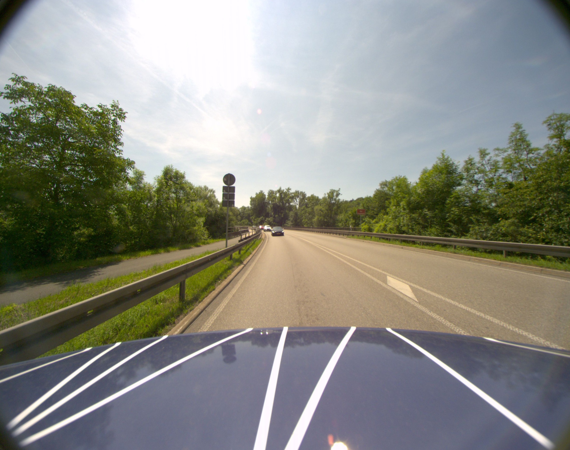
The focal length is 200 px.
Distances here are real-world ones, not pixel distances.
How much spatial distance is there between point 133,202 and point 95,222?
1.92 metres

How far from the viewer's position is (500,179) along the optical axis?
11465 mm

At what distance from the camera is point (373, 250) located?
39.5 ft

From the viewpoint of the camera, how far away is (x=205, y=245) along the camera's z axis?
1464 centimetres

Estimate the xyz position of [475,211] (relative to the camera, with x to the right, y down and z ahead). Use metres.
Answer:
(10.46, -0.89, 11.07)

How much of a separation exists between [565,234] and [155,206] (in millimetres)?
19410

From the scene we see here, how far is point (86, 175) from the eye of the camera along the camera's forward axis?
864 centimetres

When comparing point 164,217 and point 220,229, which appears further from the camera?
point 220,229

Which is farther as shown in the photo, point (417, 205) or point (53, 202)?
point (417, 205)

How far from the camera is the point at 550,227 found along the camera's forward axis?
779 centimetres

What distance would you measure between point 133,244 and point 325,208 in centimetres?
4300

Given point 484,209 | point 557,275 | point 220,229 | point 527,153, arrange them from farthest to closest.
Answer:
point 220,229 > point 527,153 > point 484,209 > point 557,275

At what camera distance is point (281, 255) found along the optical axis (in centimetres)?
1120

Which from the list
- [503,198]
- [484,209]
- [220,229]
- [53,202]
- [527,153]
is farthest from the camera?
[220,229]

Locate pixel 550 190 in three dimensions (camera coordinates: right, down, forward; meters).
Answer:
(10.47, -1.45, 7.91)

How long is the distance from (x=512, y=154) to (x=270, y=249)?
657 inches

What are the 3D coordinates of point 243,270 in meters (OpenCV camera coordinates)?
(-1.61, 1.65, 7.60)

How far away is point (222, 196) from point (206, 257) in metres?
2.94

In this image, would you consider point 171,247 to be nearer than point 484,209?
No

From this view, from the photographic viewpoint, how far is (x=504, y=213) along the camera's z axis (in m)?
9.16

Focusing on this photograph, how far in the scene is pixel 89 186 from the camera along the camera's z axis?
802cm

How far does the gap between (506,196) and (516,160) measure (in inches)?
117

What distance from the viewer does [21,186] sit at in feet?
19.9
